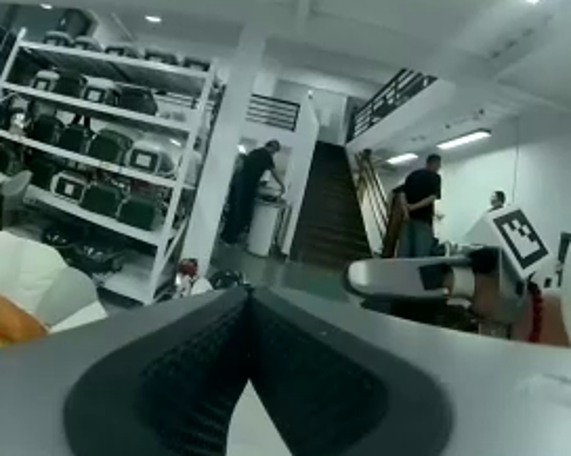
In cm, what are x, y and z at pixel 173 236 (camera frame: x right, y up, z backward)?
(-91.5, -9.4, -255.3)

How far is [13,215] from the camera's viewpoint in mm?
2425

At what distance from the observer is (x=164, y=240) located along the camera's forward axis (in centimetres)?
212.8

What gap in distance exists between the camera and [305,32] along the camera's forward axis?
8.356ft

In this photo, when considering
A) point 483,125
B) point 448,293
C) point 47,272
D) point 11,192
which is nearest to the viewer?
point 448,293

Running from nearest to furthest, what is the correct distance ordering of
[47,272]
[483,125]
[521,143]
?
[47,272], [521,143], [483,125]

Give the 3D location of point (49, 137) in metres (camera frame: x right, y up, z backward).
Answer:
(-1.961, 0.656, -2.135)

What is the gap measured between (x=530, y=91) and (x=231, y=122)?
3.138m

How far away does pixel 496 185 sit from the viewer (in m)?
4.140

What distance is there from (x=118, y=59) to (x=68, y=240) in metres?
1.506

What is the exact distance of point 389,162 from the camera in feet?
18.293

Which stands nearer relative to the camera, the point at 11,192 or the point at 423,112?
the point at 11,192

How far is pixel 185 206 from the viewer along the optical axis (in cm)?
267.5

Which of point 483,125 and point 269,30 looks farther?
point 483,125

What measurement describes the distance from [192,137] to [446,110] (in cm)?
381.3

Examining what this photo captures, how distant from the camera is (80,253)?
6.958 feet

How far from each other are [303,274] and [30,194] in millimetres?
3314

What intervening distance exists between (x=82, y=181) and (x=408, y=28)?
315.8 cm

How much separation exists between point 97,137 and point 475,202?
4929mm

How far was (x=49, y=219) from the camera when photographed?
107.92 inches

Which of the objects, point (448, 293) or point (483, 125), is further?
point (483, 125)

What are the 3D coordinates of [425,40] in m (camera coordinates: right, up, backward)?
(1.416, 1.714, -2.621)

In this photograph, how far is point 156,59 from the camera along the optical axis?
2.156m
